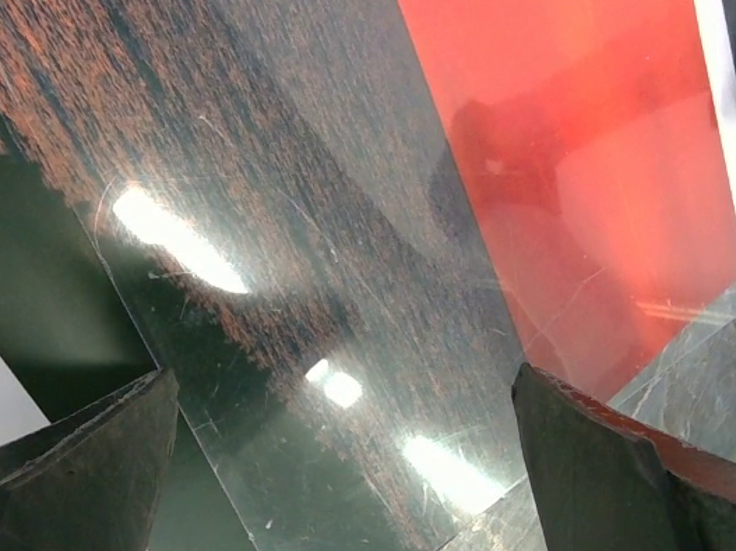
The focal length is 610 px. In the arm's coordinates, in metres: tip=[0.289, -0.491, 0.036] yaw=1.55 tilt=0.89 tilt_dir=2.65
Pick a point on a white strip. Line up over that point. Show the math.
White strip: pixel (710, 17)
Spot straight below the gripper: (301, 365)
Gap right in the picture ≈ 0.180 m
Gap up in the picture ≈ 0.125 m
Picture right, in the arm's axes = (cos(yaw), sin(yaw)) = (cos(1.55), sin(1.55)) = (0.021, 1.000)
Picture up, in the arm's axes = (-sin(yaw), cos(yaw)) = (-1.000, 0.021)
Move = gap right × picture right + gap up × picture up = 0.180 × (0.021, 1.000) + 0.125 × (-1.000, 0.021) = (-0.121, 0.183) m
Goal = tip + move = (0.289, -0.491) + (-0.121, 0.183) = (0.168, -0.308) m
Length of the move = √((-0.121)² + 0.183²) = 0.219 m
Already lined up (within 0.02 m)? 0.219 ≥ 0.02, so no
